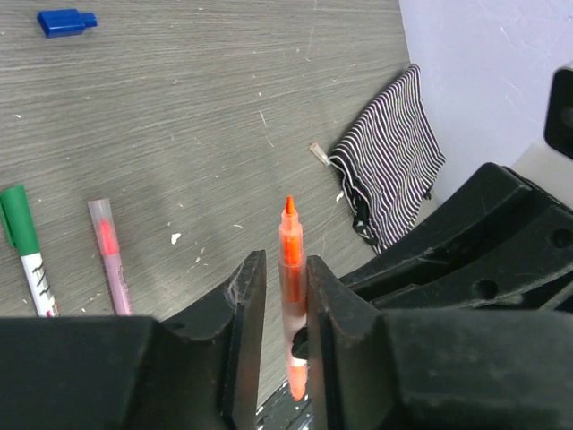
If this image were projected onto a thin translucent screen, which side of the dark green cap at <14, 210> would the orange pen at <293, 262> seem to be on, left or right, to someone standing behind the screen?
Left.
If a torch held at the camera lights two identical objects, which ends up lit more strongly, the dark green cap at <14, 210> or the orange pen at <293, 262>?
The orange pen.
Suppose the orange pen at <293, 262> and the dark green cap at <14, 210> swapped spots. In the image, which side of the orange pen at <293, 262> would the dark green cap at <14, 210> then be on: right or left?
Right.
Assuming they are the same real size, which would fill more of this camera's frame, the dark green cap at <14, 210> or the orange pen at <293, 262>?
The orange pen.
